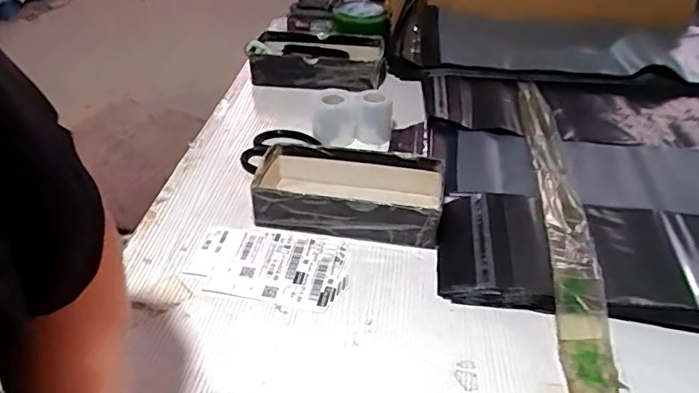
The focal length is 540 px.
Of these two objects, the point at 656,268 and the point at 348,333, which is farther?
the point at 656,268

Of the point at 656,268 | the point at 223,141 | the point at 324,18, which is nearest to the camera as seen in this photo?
the point at 656,268

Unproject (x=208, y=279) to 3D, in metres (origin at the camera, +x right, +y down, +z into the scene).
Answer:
(-0.145, 0.086, 0.553)

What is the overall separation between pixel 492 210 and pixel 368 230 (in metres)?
0.15

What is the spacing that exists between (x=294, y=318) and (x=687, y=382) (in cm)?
35.4

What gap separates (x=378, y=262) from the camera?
586 mm

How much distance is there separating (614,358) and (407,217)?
0.767ft

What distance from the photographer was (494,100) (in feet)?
2.99

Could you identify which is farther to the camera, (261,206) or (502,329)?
(261,206)

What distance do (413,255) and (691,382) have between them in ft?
0.91

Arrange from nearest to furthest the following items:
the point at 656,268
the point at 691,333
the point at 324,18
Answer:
the point at 691,333
the point at 656,268
the point at 324,18

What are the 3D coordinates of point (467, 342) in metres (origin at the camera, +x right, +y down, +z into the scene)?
(0.109, 0.135, 0.498)

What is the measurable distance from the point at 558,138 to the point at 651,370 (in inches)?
15.62

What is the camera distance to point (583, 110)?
906 millimetres

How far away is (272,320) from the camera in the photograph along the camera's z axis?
518 millimetres

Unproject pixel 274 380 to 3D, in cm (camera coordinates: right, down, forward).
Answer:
(-6.5, 16.0, 46.6)

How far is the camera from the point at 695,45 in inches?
43.45

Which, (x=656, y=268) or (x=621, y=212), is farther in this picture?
(x=621, y=212)

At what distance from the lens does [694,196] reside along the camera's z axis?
2.806 ft

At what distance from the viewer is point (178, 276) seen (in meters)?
0.56

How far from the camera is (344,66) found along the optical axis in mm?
886

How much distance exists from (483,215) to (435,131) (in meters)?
0.22

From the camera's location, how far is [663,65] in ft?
3.08
